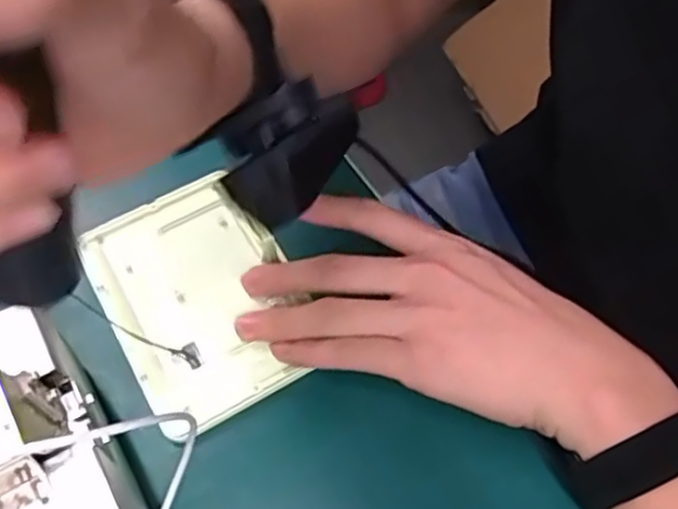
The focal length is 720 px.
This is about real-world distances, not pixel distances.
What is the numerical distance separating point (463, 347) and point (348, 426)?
0.078 m

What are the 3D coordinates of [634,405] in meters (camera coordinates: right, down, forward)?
(0.125, 0.064, 0.304)

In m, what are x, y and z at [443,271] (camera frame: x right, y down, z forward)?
(0.050, 0.008, 0.348)

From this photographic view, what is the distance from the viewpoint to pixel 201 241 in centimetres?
40.4

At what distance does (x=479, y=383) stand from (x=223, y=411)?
130 millimetres

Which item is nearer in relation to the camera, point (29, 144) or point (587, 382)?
point (29, 144)

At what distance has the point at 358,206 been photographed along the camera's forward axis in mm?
374

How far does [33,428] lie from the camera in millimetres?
289

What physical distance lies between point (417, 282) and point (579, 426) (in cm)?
9.7

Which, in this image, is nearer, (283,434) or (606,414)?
(606,414)

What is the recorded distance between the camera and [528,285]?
347mm

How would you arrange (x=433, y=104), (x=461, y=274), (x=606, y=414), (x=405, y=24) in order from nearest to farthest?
1. (x=606, y=414)
2. (x=461, y=274)
3. (x=405, y=24)
4. (x=433, y=104)

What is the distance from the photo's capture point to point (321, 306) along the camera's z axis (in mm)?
357

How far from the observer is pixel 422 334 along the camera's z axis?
0.336 m

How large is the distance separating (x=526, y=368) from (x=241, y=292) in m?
0.155

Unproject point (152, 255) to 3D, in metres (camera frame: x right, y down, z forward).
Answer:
(-0.102, 0.001, 0.395)

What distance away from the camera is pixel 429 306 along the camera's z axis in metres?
0.341

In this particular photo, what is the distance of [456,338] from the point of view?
0.332 m

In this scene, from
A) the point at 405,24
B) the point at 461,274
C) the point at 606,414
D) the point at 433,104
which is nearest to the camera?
the point at 606,414

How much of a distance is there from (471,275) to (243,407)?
0.438 ft

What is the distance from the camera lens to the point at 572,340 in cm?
32.3

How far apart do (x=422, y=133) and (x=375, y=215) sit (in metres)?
0.731

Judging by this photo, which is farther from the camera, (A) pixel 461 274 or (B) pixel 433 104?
(B) pixel 433 104
